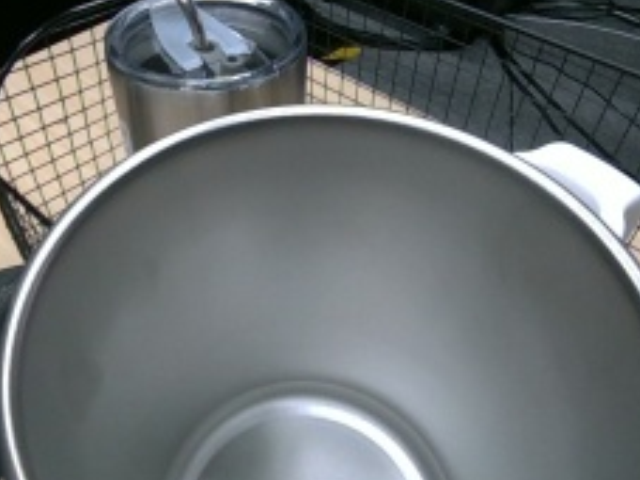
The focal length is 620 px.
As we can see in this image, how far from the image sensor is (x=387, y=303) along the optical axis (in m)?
0.105

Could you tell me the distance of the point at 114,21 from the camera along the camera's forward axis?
260mm

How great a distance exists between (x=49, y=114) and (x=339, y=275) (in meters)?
0.478

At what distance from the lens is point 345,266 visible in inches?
4.14

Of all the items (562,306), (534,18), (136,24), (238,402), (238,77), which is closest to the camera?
(562,306)

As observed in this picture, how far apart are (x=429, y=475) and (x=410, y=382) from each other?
1.5 cm

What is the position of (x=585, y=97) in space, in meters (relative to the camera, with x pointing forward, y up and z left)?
(1.731, 0.385, -0.711)

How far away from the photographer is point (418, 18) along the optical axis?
1879 millimetres

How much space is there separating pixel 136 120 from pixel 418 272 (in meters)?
0.182

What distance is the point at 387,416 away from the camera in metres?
0.110

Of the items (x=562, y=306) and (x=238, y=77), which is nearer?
(x=562, y=306)

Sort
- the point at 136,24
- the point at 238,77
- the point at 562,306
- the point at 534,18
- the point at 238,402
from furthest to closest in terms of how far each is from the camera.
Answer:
the point at 534,18, the point at 136,24, the point at 238,77, the point at 238,402, the point at 562,306

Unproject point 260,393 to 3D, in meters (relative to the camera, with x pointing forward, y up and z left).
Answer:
(0.112, -0.028, 0.011)

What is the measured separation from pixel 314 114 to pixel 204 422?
0.056m

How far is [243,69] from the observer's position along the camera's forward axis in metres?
0.247

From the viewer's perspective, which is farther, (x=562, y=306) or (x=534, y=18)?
(x=534, y=18)

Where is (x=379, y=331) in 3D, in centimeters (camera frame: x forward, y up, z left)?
(10.8, -1.6, -1.0)

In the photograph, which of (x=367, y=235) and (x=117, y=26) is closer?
(x=367, y=235)

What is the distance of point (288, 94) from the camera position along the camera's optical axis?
25.4 centimetres

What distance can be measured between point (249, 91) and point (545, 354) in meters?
0.175

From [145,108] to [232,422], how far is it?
166 millimetres

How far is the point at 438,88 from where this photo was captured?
168.2 cm

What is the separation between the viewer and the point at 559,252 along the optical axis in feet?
0.283
